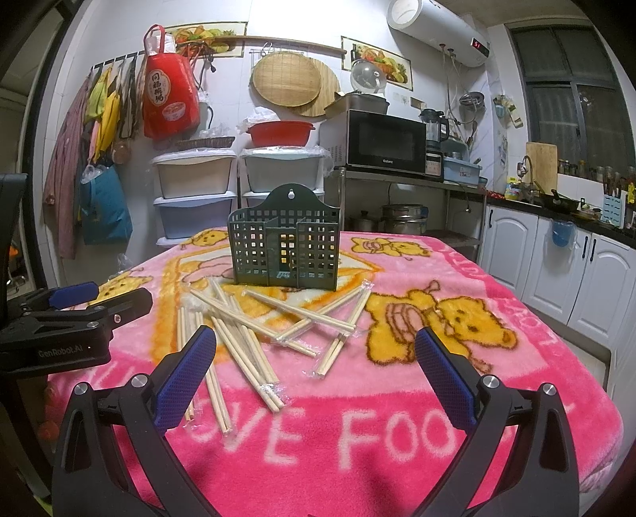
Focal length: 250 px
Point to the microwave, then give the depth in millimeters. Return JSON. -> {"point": [386, 143], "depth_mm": 956}
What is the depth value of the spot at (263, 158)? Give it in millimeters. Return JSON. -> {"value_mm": 849}
